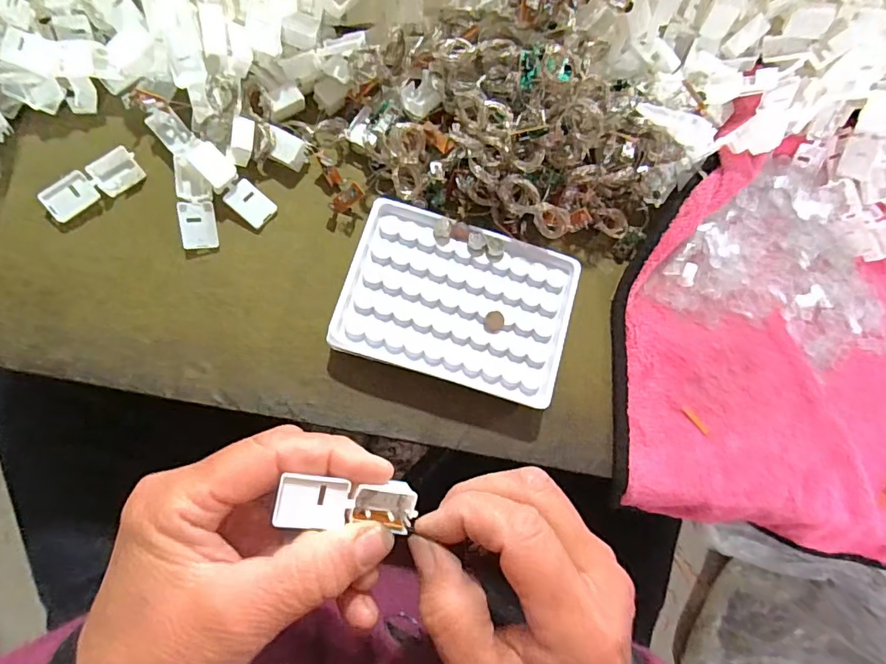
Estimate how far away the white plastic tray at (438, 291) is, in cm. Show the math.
Edge pixels: (348, 271), (566, 334)
Actual size: about 13.4 cm
Size in the image = sqrt((566 - 348)^2 + (334 - 271)^2) = 227 px
Focal length: about 500 px
Depth = focal length * actual size / size in the image = 500 * 13.4 / 227 = 29.5 cm
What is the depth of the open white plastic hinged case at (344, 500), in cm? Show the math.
Edge pixels: (274, 500), (416, 510)
Actual size: about 5.7 cm
Size in the image = sqrt((416 - 274)^2 + (510 - 500)^2) = 142 px
Depth = focal length * actual size / size in the image = 500 * 5.7 / 142 = 20.1 cm
